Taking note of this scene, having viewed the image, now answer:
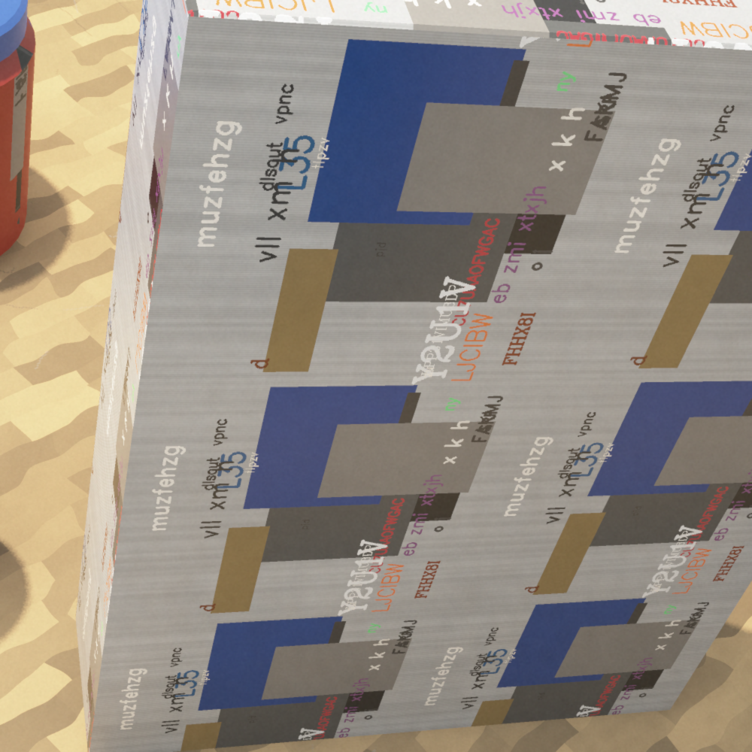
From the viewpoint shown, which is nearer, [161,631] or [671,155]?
[671,155]

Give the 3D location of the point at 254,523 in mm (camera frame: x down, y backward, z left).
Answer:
(38, -387, 32)

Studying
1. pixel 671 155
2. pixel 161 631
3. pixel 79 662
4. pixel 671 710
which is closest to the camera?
pixel 671 155

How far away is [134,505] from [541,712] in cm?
18.7

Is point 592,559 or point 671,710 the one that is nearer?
point 592,559

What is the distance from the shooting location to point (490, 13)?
29.4 centimetres

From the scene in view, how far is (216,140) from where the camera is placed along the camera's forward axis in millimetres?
294

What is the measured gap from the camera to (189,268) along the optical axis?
0.32 m

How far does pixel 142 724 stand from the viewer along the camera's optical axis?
44.8cm

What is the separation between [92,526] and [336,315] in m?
0.14

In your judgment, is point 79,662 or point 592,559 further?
point 79,662

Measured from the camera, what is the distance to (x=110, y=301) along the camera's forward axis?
38.9cm

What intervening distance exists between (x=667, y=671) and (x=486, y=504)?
128mm

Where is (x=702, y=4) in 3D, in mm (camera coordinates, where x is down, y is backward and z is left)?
(-78, -314, -69)

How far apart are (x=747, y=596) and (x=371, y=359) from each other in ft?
0.87

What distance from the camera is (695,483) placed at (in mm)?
417

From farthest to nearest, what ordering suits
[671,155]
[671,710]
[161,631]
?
[671,710] → [161,631] → [671,155]

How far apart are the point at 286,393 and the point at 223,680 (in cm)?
12.4

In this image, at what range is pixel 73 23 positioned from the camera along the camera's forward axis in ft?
2.39

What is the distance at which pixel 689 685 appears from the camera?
20.61 inches

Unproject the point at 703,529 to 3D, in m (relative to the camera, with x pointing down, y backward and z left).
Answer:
(0.045, -0.434, -0.096)

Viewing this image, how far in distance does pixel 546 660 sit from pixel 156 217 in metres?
0.23

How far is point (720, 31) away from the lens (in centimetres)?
30.8
